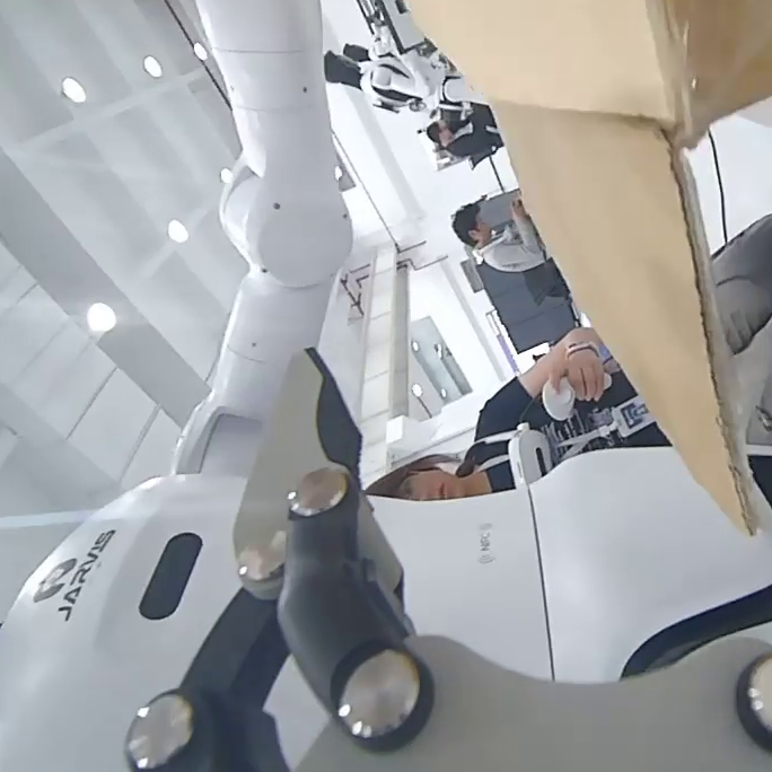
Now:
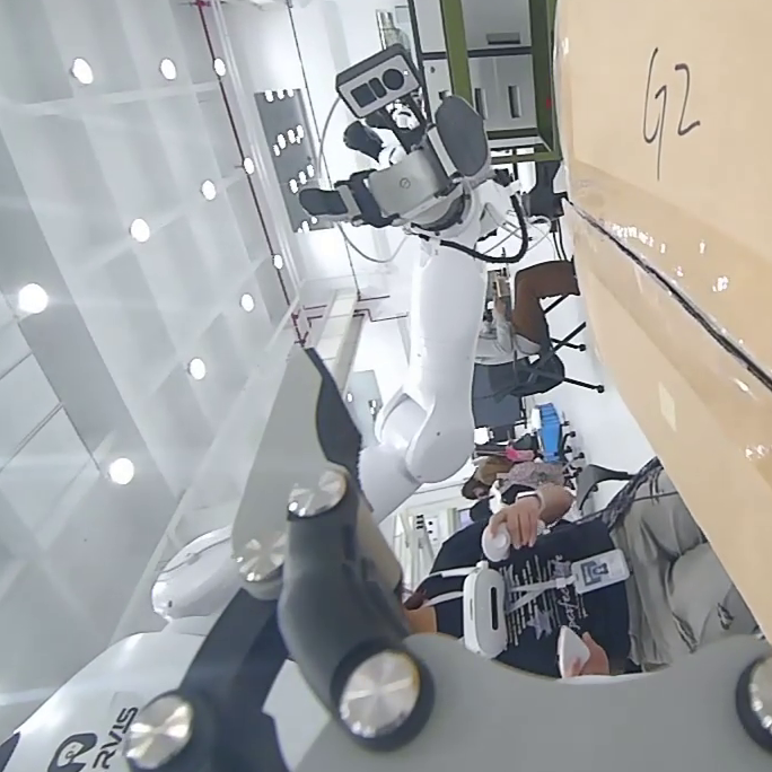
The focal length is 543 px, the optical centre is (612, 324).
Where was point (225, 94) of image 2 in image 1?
[213, 77]
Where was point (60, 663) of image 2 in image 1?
hidden
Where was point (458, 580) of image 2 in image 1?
[503, 445]
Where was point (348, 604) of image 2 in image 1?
on the gripper
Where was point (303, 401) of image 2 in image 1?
on the gripper
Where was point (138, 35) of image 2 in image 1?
[113, 40]
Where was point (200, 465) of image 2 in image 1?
hidden
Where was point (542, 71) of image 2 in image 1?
out of view
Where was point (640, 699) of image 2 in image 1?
on the gripper
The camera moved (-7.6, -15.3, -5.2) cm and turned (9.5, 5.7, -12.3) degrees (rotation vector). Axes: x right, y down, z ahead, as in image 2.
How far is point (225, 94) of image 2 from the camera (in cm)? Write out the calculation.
Match in image 1: (213, 77)
Lens distortion: too large to triangulate
Depth ~ 611.7 cm
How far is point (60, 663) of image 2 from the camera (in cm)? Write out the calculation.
Match in image 1: hidden, so can't triangulate
Depth ~ 342.4 cm
